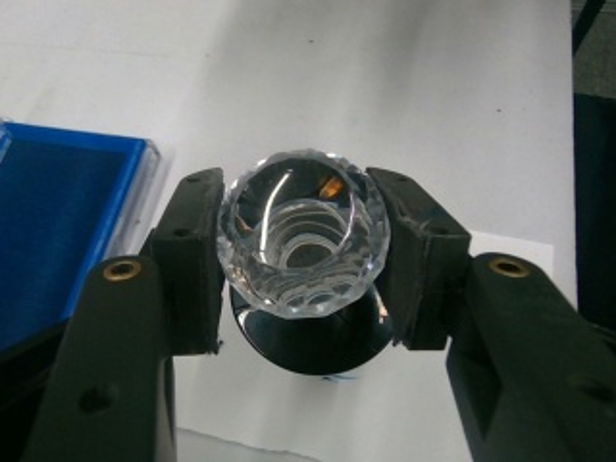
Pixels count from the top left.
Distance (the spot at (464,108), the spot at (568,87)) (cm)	5.0
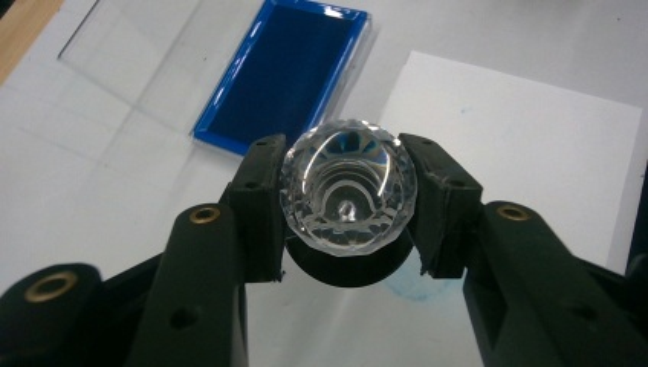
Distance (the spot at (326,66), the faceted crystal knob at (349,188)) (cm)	16.3
